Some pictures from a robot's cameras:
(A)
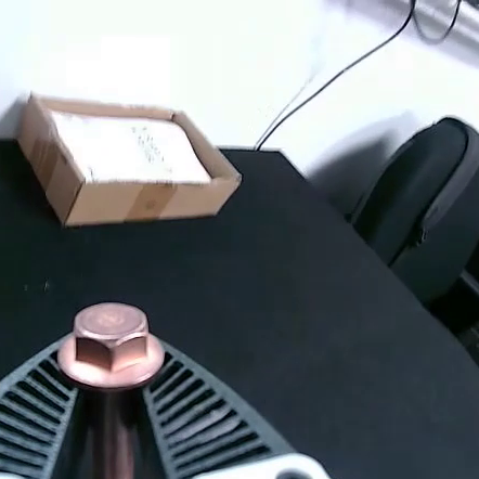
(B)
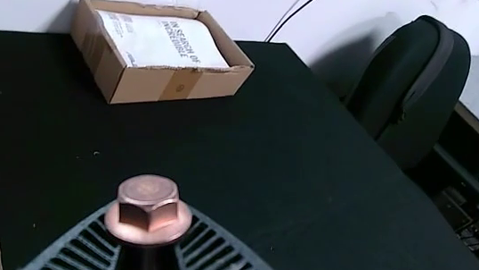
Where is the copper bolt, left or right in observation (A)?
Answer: Left
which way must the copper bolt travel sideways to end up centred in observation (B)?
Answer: Right
